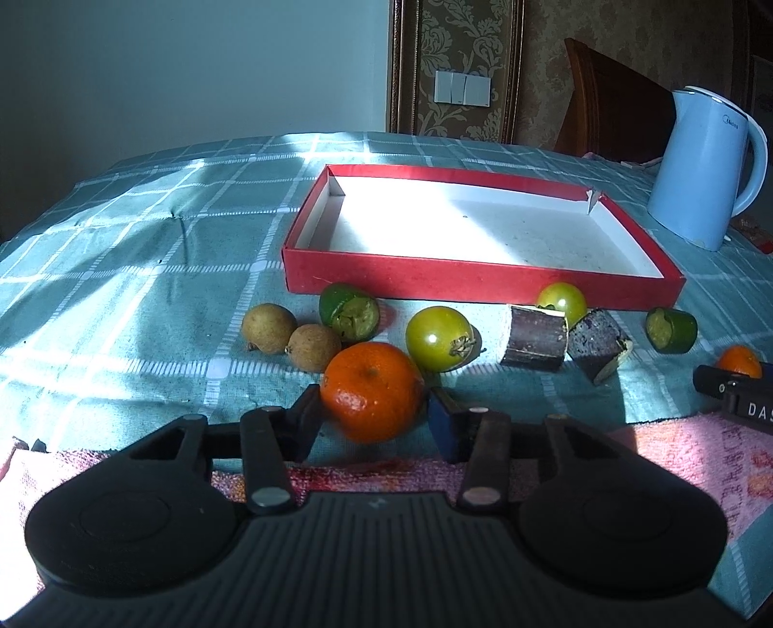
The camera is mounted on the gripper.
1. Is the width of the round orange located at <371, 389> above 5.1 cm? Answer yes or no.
No.
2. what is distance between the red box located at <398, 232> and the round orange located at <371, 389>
About 19.4 cm.
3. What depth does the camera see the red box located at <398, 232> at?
About 30.4 cm.
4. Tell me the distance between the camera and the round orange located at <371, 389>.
About 13.5 cm.
